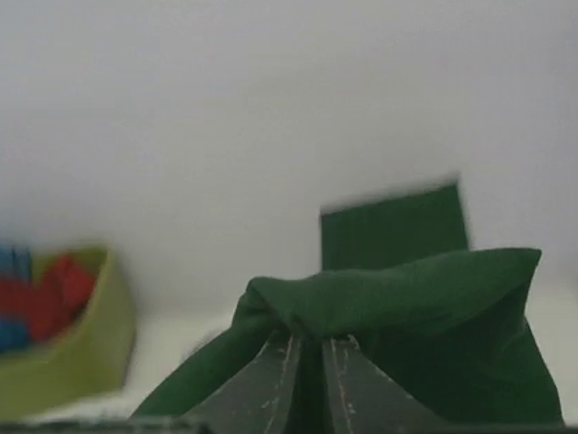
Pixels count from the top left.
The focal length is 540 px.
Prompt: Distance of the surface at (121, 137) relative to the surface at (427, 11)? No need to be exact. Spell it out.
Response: forty-six centimetres

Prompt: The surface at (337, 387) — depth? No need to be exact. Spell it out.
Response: nine centimetres

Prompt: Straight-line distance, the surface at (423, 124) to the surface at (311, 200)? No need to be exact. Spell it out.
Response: twenty centimetres

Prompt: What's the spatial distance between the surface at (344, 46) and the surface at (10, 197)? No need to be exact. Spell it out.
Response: fifty-nine centimetres

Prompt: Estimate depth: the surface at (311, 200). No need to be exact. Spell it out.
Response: eighty-three centimetres

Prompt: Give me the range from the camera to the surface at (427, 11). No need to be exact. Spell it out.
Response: sixty-six centimetres

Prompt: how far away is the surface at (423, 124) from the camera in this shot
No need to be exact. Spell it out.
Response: seventy-four centimetres

